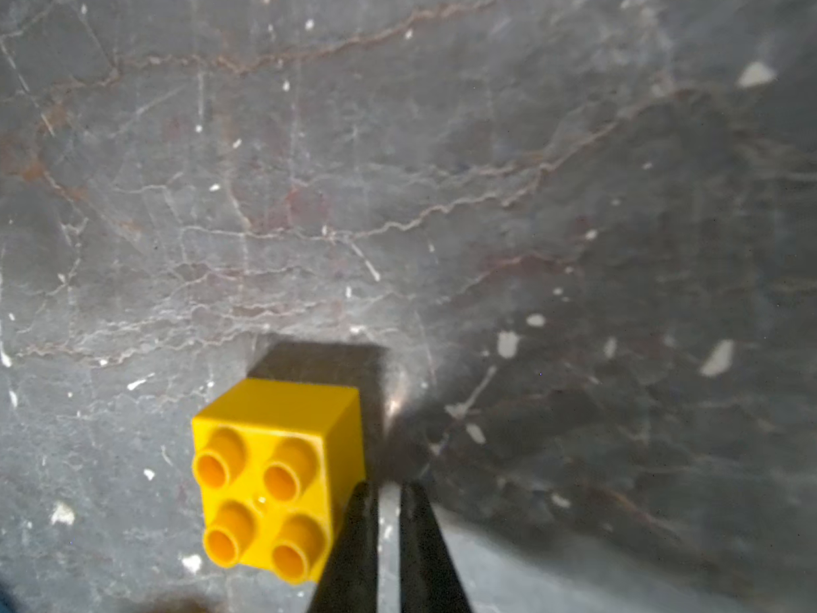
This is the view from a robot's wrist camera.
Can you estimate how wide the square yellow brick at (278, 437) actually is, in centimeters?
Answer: 3.5 cm
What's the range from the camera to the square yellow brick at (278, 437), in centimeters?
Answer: 8.8 cm
